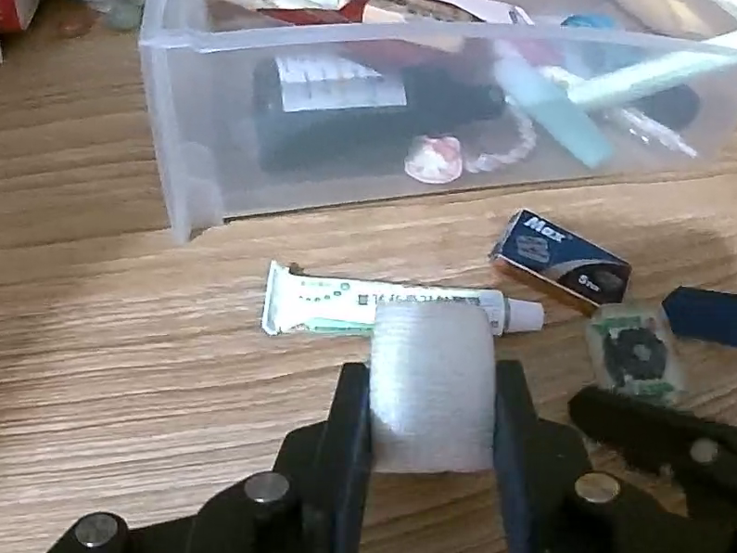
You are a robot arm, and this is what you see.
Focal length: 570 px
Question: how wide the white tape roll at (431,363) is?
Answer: About 2.5 cm

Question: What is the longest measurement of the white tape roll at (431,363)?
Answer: About 3.6 cm

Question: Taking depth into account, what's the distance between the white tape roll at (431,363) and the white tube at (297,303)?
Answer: About 6.7 cm

